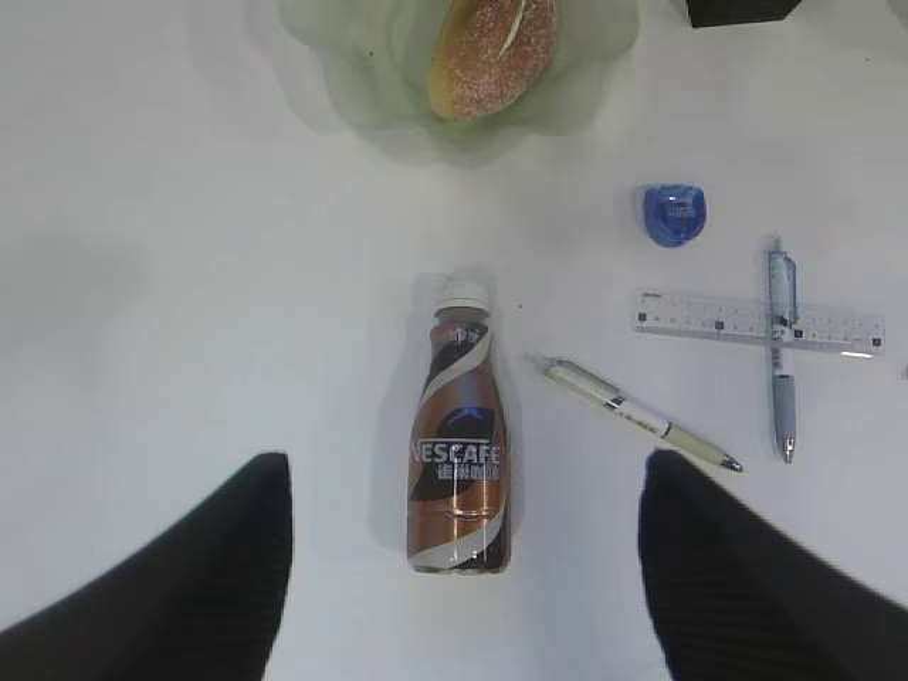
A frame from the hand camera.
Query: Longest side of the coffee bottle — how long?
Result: 16.3 centimeters
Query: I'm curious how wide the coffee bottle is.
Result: 5.1 centimeters
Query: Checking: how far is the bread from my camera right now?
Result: 41.3 centimeters
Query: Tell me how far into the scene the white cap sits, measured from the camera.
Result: 41.3 centimeters
